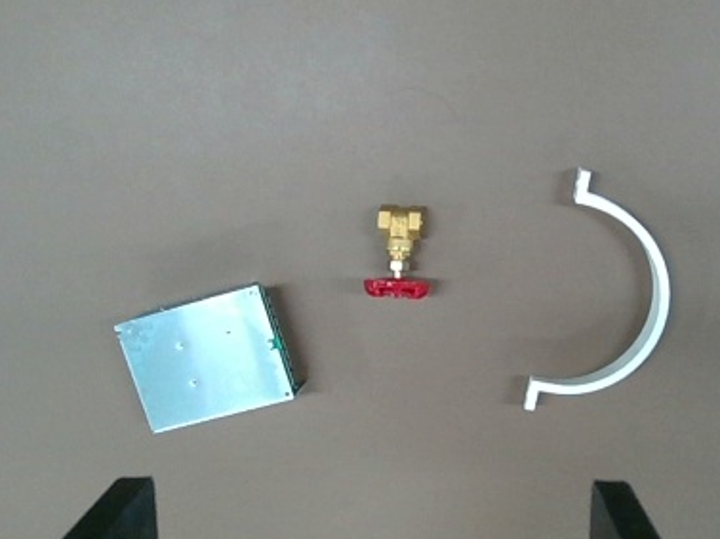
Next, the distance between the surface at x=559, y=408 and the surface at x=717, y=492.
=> 15 cm.
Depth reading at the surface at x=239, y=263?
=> 64 cm.
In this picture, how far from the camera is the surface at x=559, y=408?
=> 61 cm.
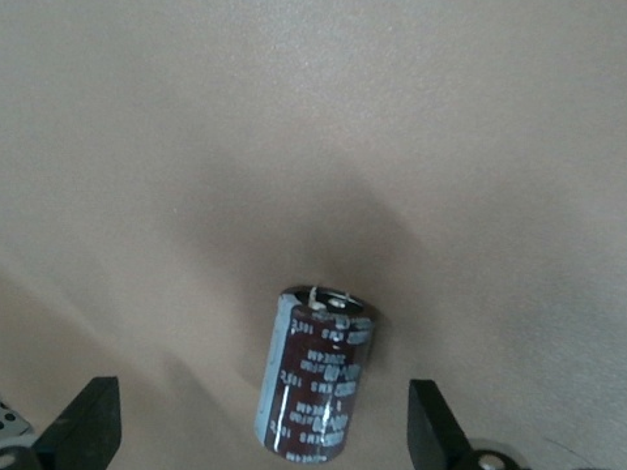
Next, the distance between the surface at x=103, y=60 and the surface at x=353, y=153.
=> 9 cm.
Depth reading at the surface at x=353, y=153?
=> 16 cm.
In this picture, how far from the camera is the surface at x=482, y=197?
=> 16 cm.
